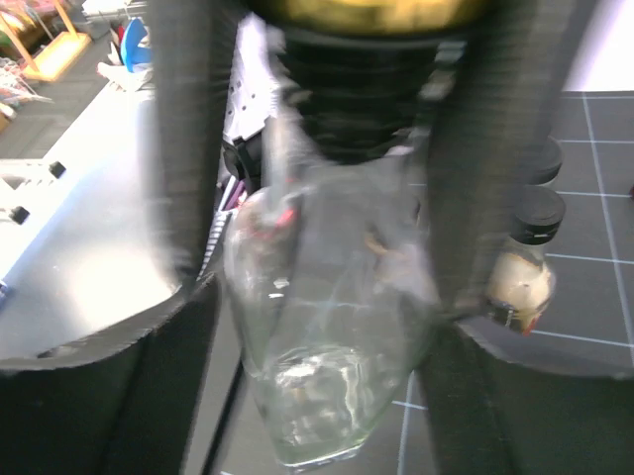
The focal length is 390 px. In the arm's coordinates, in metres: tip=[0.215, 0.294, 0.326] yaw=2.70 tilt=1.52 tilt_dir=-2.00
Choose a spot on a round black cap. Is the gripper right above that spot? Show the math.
Round black cap: at (540, 210)
Going straight down, the gripper lands at: (363, 434)
Gap right in the image ≈ 0.123 m
Gap up in the image ≈ 0.074 m
Image right, in the arm's axes = (cos(yaw), sin(yaw)) = (cos(2.70), sin(2.70)) = (-0.904, 0.427)
Image up, in the arm's axes = (-sin(yaw), cos(yaw)) = (-0.427, -0.904)
Move = gap right × image right + gap up × image up = 0.123 × (-0.904, 0.427) + 0.074 × (-0.427, -0.904) = (-0.143, -0.014) m
Target = tip + move = (0.215, 0.294) + (-0.143, -0.014) = (0.072, 0.280) m
Distance to move = √((-0.143)² + (-0.014)²) = 0.144 m
Lined up (within 0.02 m)? 0.144 ≥ 0.02, so no
